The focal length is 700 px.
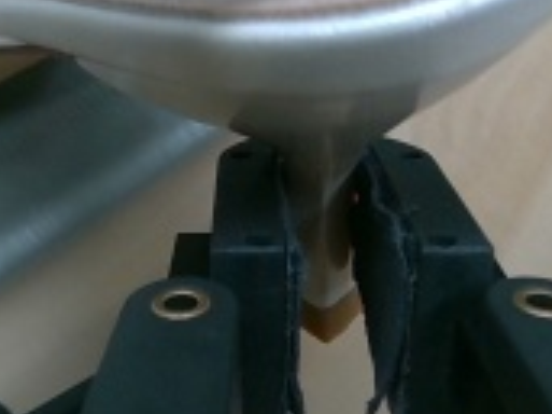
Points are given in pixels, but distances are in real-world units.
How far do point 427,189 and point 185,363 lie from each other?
0.143ft

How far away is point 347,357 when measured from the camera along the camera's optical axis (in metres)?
0.15

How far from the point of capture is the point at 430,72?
76 mm

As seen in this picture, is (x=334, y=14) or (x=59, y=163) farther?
(x=59, y=163)

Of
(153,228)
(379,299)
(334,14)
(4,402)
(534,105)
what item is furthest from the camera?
(534,105)

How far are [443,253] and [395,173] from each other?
0.02 metres

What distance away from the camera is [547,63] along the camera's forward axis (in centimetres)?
18.8

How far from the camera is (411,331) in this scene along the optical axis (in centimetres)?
8.4

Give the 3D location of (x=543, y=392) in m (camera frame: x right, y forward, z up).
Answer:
(0.024, 0.063, -0.017)

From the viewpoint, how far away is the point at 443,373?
0.279 ft

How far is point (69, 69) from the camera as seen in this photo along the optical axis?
0.18m

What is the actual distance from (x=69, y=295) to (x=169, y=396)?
0.09m

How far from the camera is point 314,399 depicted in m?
0.14

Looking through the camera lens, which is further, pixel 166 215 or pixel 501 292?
pixel 166 215

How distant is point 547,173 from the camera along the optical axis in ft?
0.56

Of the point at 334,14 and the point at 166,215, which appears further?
the point at 166,215

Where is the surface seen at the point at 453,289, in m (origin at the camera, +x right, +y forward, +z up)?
(0.021, 0.082, -0.010)

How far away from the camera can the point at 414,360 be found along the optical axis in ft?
0.28

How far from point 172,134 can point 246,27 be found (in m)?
0.10

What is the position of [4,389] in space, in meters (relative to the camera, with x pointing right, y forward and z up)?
(-0.055, 0.141, -0.037)

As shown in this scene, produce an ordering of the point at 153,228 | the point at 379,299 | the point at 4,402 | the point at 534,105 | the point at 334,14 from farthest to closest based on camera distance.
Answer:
the point at 534,105
the point at 153,228
the point at 4,402
the point at 379,299
the point at 334,14

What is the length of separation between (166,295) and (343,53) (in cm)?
3.3

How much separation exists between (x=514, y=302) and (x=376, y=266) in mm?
23
